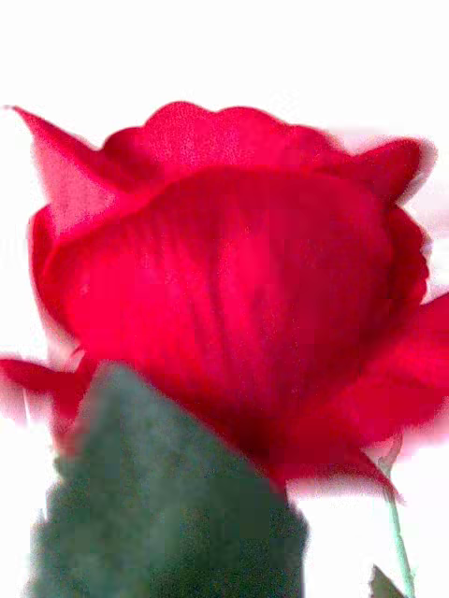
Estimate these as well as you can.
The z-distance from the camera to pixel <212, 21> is 24.3 cm.
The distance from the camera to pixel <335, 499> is 22.6 cm.
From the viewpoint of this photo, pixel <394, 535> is 23.3 cm away.
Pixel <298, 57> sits 25.5 cm from the camera.
